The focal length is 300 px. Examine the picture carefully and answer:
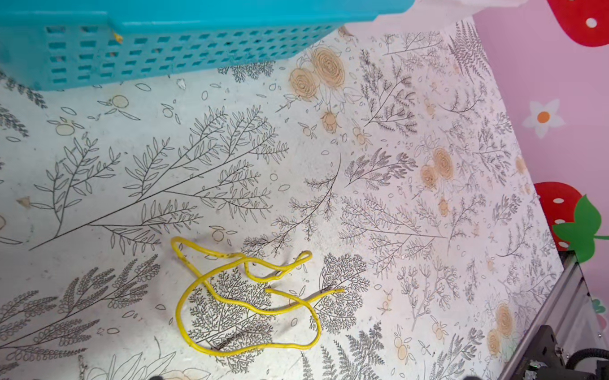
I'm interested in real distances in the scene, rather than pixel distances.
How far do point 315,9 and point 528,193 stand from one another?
50.1cm

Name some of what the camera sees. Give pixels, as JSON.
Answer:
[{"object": "yellow cable", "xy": [255, 343]}]

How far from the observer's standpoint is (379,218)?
287 millimetres

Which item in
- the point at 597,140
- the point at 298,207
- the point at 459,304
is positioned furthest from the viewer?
the point at 597,140

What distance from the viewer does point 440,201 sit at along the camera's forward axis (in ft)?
1.140

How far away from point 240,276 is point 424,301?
7.68 inches

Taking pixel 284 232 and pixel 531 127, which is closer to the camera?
pixel 284 232

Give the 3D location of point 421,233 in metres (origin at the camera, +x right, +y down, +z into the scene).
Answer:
(0.126, 0.045, 0.315)

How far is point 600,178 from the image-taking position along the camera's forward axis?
0.485 meters

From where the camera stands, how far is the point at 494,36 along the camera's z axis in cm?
56.4

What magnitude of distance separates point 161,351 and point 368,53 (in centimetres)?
32.4

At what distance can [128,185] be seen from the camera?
0.607 feet

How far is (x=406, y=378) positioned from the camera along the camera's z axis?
0.835 feet

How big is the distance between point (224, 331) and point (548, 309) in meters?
0.491

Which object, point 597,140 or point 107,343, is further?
point 597,140

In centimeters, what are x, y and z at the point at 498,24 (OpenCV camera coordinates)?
(34.9, -27.4, 55.6)

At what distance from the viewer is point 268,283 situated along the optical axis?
0.213m

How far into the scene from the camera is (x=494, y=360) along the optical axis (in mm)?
329
